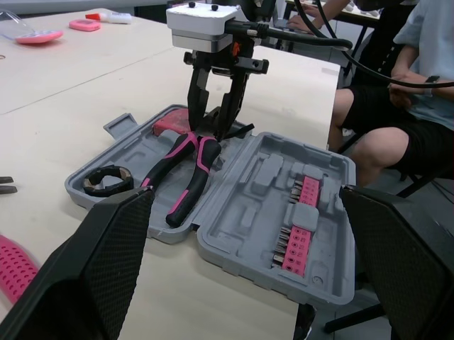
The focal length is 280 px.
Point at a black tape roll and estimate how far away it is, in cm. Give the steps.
Position in the image: (93, 178)
Edge pixels: (83, 186), (131, 176)
Span in the image = sqrt((131 - 83)^2 + (186 - 176)^2) = 49 px
Real span: about 4.3 cm
Depth = focal length * real span / span in the image = 280 * 4.3 / 49 = 24.6 cm
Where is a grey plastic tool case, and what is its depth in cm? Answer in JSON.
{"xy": [243, 208], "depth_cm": 25.4}
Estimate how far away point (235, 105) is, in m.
0.278
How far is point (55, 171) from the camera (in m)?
0.278
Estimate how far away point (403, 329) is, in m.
0.068
